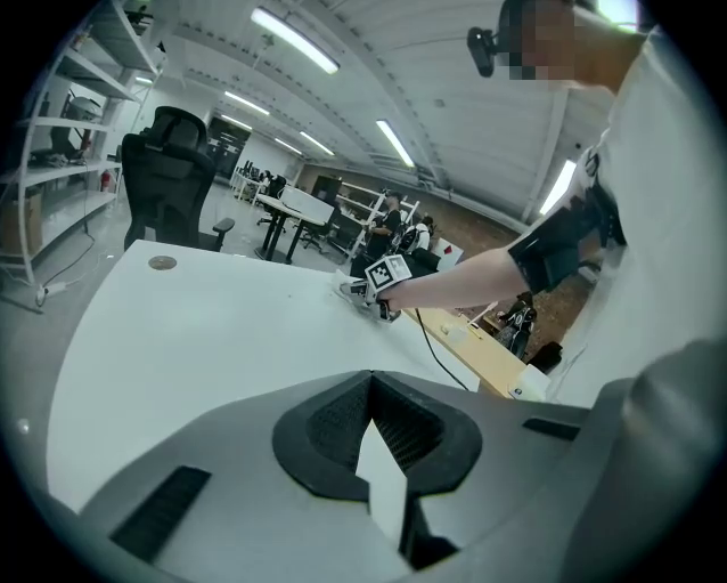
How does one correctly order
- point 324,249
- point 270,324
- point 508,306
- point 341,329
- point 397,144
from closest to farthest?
point 270,324 → point 341,329 → point 397,144 → point 508,306 → point 324,249

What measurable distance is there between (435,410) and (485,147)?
3136mm

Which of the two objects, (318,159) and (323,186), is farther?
(318,159)

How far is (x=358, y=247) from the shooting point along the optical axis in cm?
431.1

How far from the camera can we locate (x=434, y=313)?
0.918m

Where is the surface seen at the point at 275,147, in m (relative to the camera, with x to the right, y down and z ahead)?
(-3.096, -4.964, 4.544)

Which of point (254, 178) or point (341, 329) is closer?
point (341, 329)

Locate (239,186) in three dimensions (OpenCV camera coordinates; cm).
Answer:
(-412.5, -345.6, 447.8)

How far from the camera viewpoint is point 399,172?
12.039ft

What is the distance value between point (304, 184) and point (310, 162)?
2.887 feet

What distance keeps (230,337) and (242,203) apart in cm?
575.0

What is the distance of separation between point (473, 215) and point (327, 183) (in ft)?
11.649

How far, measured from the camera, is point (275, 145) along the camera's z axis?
177.25 inches

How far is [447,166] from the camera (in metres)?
2.750

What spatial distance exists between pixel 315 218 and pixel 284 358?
228.5 centimetres

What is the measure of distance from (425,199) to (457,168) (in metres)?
1.209

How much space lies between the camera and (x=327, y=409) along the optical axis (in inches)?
3.03

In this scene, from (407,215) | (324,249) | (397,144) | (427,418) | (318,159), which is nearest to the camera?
(427,418)

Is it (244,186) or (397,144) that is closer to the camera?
(397,144)

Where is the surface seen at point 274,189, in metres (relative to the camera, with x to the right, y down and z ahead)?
(-1.838, -2.065, 2.994)

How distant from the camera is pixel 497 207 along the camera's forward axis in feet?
9.649

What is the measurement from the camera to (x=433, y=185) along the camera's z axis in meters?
3.361

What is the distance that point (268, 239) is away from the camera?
2319 millimetres
